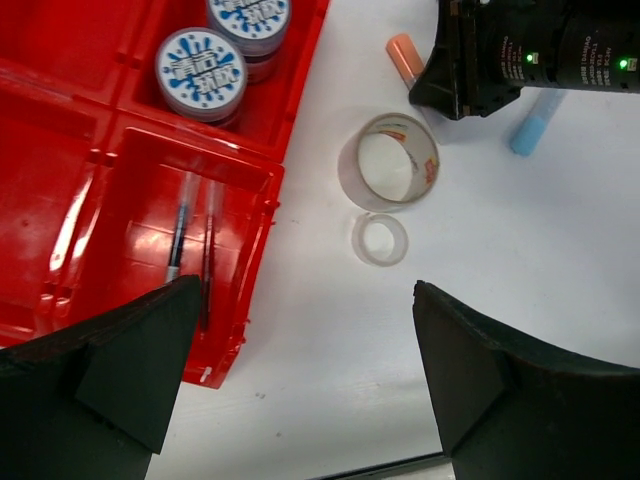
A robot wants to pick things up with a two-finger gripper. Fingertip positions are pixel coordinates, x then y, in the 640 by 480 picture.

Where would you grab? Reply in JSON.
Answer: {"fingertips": [[356, 117], [370, 145]]}

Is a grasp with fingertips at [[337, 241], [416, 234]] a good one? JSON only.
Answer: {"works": true}

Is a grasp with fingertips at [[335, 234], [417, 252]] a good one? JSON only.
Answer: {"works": true}

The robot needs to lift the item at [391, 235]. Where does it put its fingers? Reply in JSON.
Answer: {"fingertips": [[341, 242], [413, 240]]}

